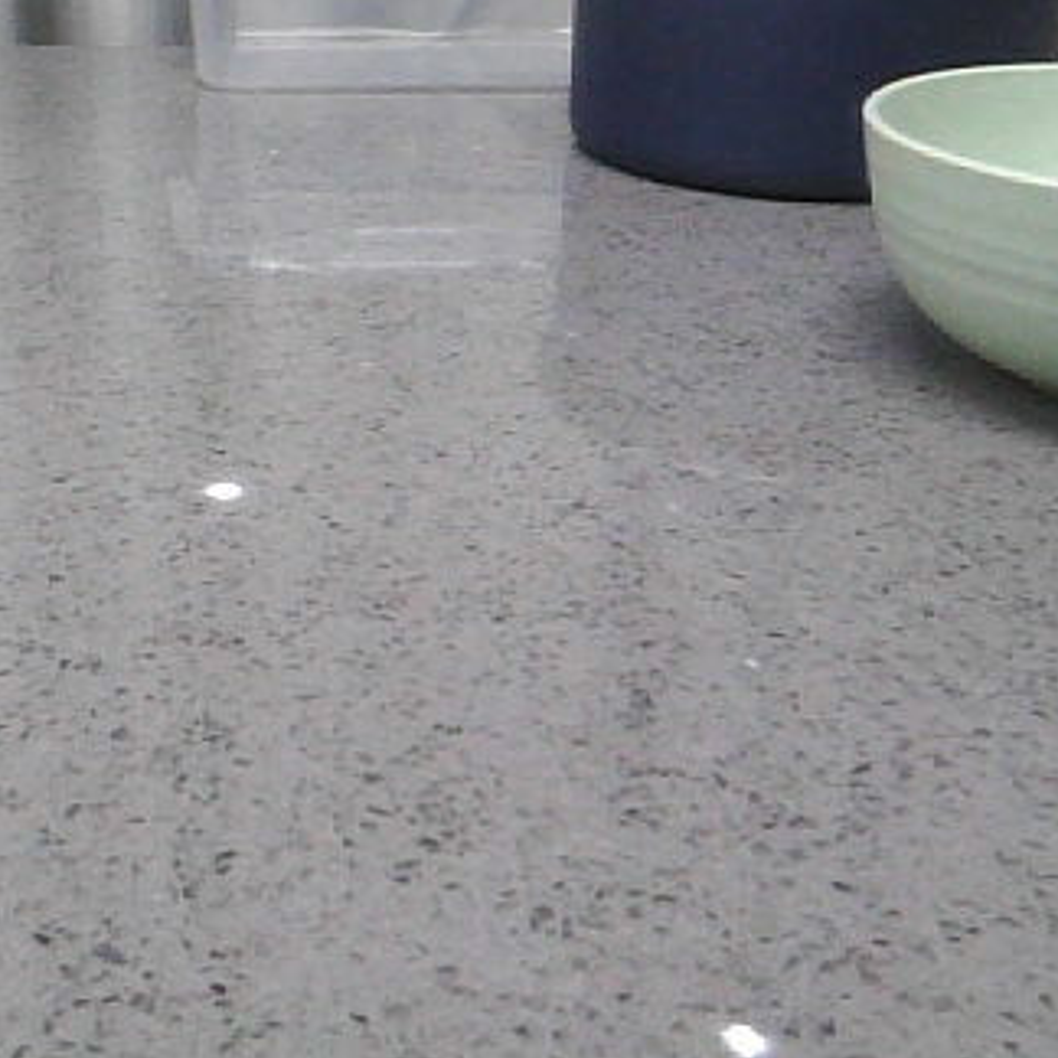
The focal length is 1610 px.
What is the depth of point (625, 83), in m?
0.517
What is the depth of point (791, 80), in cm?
48.3
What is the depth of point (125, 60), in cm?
77.3
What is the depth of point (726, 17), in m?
0.484
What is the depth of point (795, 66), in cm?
48.1
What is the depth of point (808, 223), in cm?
49.0
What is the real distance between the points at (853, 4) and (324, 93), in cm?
23.4
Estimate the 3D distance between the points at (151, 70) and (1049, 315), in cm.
54.0
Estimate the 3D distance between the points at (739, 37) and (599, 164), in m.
0.069
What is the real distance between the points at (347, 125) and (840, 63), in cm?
22.7
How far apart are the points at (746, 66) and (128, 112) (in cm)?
37.7
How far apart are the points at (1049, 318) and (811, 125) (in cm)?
18.3
